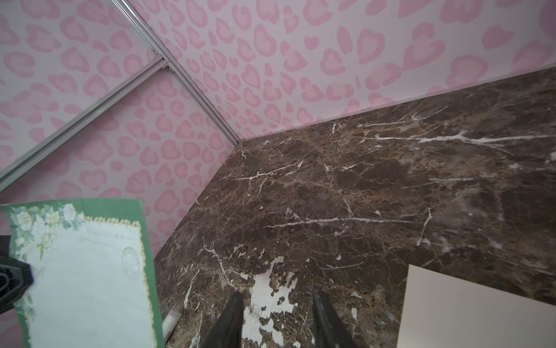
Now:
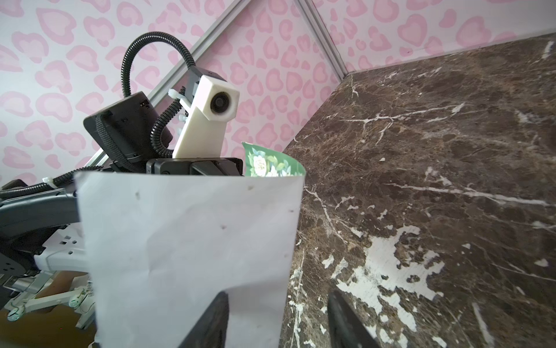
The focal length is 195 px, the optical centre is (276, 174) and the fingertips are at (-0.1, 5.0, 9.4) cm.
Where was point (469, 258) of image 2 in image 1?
[309, 269]
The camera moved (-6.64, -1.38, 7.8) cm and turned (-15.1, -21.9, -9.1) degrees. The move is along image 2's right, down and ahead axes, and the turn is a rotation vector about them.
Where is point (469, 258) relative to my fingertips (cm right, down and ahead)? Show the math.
In image 1: (309, 269)
Lens distortion: small
With the camera's turn undone = (309, 269) rotated by (15.1, 21.9, 9.1) degrees = (375, 229)
Disparity in x = 375 - 469 = -94 px
Pixels from centre = 375 - 276 = 99 px
Depth = (focal length * move right - pixels from centre * move ahead) / disparity = (195 * (-6.64) - 99 * 7.8) / (-94) = (-1294.8 - 772.2) / (-94) = -2067 / (-94) = 22.0 cm
Right of the camera: about 21.8 cm
Down from the camera: about 8.8 cm
From the fingertips = (right, down, depth) - fingertips = (21.8, 8.8, 22.0) - (-0.1, 5.0, 9.4) = (21.9, 3.8, 12.6) cm
Between the fingers? no
